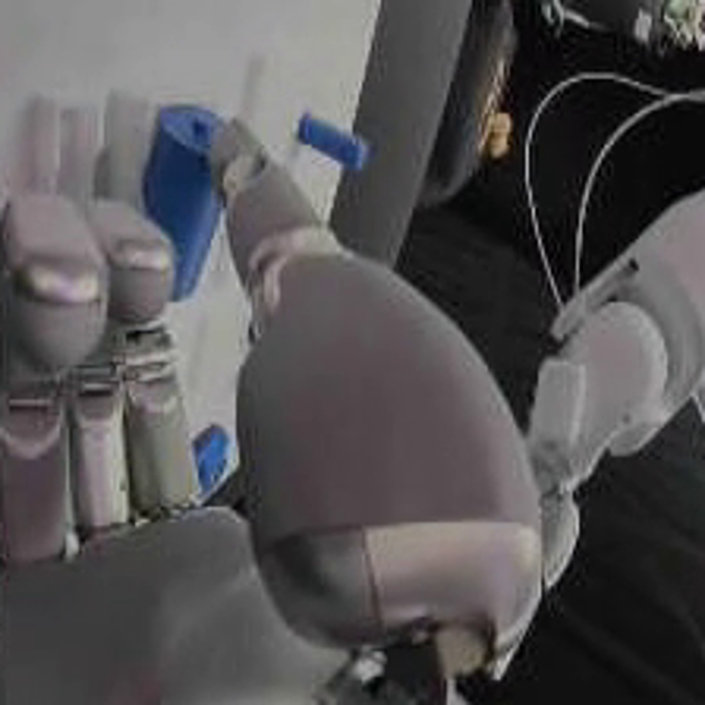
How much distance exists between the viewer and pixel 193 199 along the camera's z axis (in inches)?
5.52

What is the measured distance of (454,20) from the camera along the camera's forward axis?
21.53 inches

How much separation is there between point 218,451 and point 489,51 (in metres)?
1.524

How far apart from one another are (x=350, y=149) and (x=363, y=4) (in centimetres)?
11.0

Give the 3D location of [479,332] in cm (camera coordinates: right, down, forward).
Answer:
(62.1, -6.7, 208.3)

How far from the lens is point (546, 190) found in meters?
3.001

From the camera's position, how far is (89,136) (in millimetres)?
116

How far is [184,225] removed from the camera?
144mm

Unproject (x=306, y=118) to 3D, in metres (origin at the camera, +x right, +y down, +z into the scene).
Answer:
(-0.023, -0.111, 0.236)

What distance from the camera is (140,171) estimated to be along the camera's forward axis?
144mm

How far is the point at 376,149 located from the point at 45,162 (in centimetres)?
36.5

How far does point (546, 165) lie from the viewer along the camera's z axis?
2981 mm

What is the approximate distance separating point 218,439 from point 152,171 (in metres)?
0.222

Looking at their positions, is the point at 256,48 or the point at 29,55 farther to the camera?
the point at 256,48

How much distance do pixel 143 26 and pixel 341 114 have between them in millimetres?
201

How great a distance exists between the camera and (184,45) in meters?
0.137

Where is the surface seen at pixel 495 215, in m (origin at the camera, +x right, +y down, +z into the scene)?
(1.137, -0.792, 3.222)

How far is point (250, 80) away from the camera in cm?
18.3

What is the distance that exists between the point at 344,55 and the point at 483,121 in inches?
60.79
